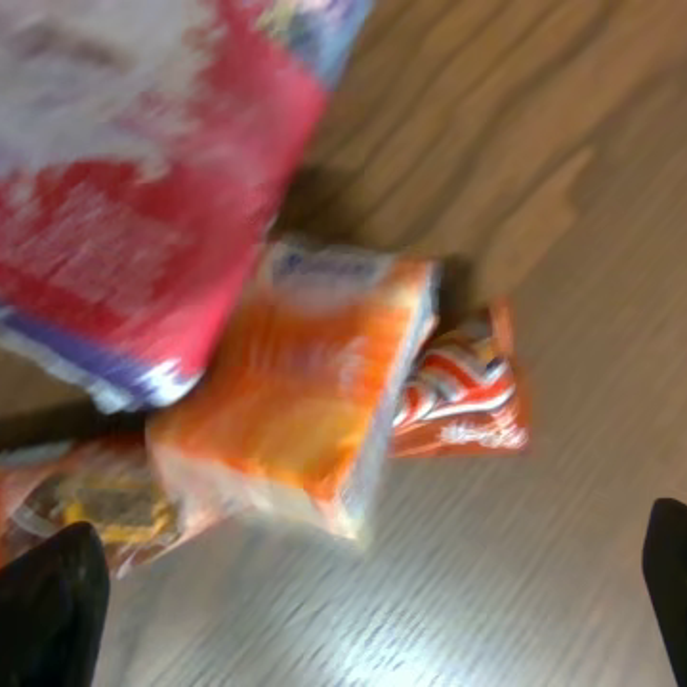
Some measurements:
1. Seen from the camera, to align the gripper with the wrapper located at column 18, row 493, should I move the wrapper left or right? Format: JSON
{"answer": "right"}
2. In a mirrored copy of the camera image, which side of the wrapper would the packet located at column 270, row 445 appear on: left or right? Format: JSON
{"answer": "left"}
